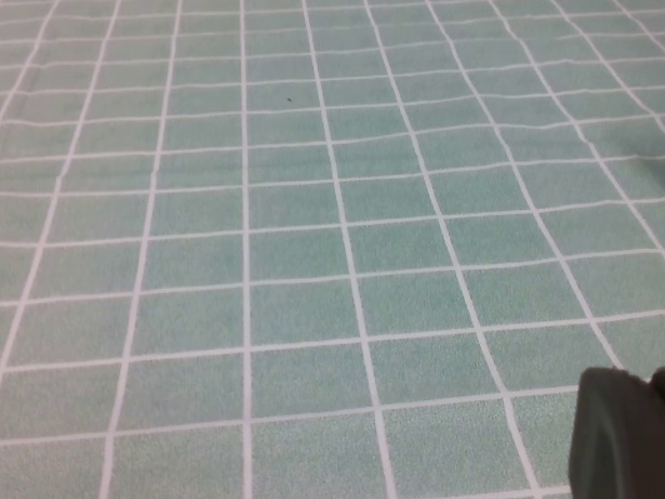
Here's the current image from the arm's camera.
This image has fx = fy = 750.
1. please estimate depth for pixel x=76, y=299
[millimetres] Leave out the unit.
357
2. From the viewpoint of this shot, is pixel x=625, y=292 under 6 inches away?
no
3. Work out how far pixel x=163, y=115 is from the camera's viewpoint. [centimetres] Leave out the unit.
48.4
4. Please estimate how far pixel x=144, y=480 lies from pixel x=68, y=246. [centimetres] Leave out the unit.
15.1
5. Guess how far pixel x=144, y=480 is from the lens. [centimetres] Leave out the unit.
28.1
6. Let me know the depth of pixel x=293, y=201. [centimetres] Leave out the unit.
40.7
